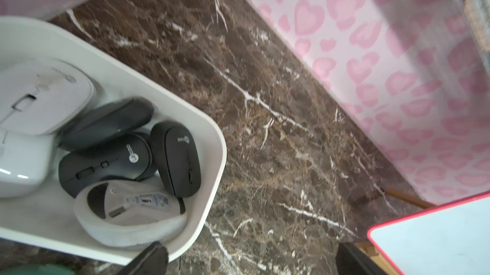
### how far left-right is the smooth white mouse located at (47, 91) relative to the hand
Left 20.4 cm

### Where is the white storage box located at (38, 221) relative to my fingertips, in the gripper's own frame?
Left 21.4 cm; down 5.4 cm; forward 6.8 cm

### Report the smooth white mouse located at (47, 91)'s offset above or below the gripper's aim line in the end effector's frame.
Up 5.6 cm

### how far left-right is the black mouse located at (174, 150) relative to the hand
Left 9.7 cm

